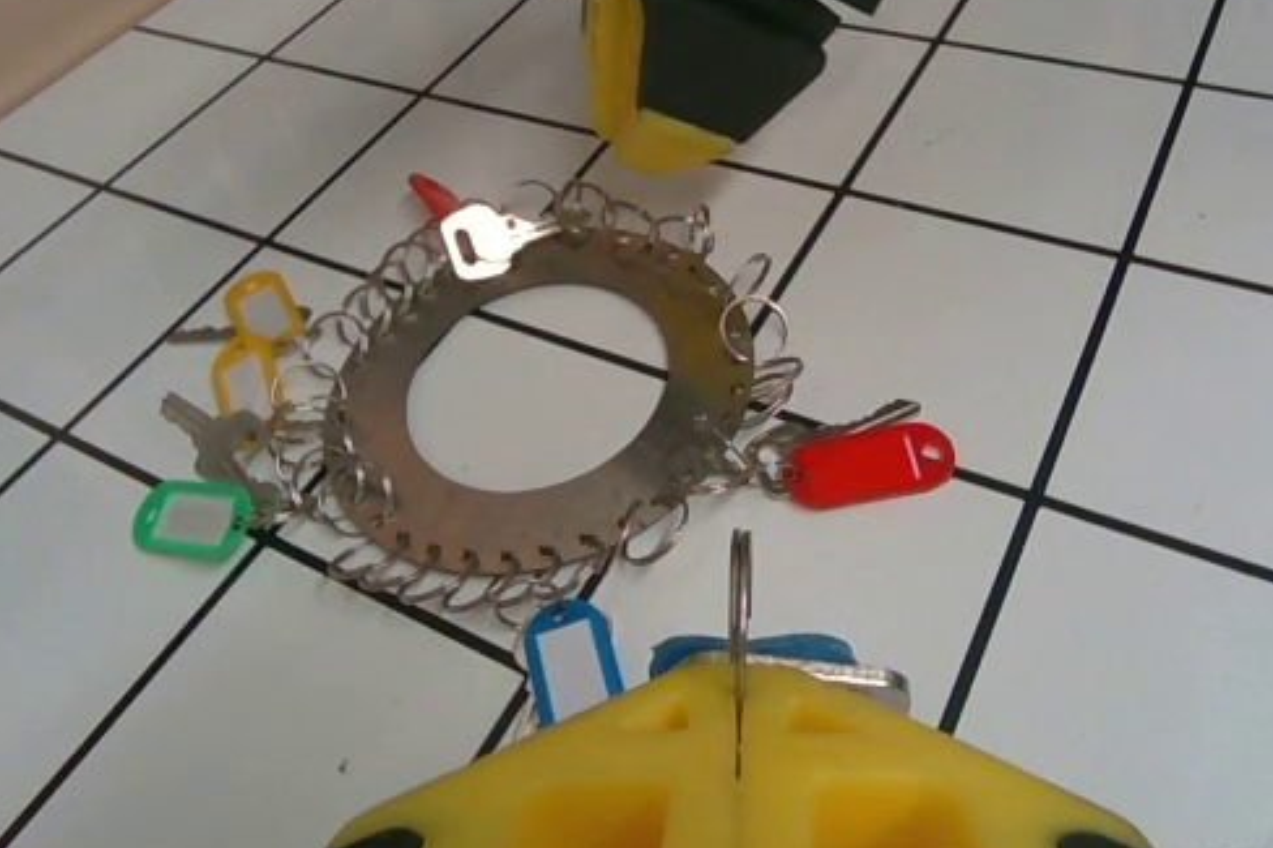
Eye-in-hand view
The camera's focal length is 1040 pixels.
Prompt: Looking at the picture, what's the actual width of the red key at 901,460? Tell me briefly.
Response: About 20 mm across.

Prompt: Work out how long the red key at 901,460 is. Tell me briefly.
Response: Around 47 mm, longest side.

Prompt: Which of these is closer to the viewer: the blue-framed tag at 564,643 or the green tag at 189,517? Tell me briefly.
Response: The nearer one is the blue-framed tag.

Prompt: Tell me the distance from the camera to the red key at 901,460. Tell me briefly.
Response: 288 mm or so.

